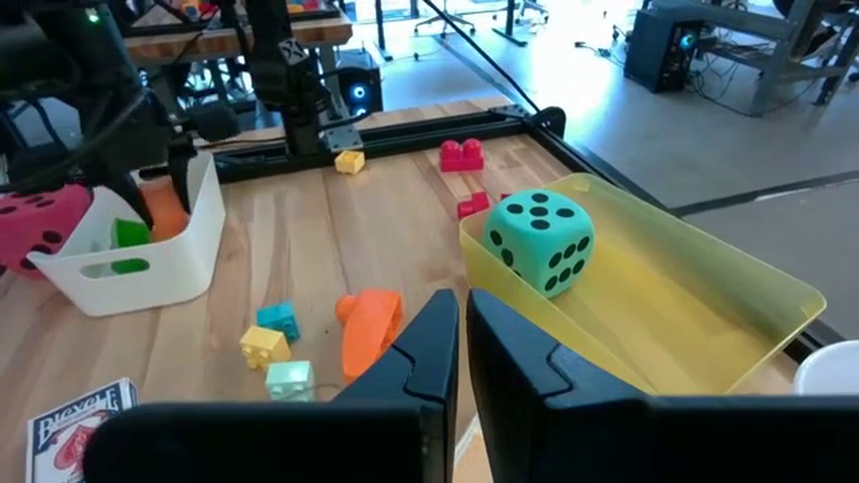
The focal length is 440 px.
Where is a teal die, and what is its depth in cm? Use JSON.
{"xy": [538, 230], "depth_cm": 38.8}
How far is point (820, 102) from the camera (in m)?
2.96
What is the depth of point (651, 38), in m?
3.24
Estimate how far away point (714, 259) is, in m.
0.40
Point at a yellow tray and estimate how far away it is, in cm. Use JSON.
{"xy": [678, 310], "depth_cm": 41.8}
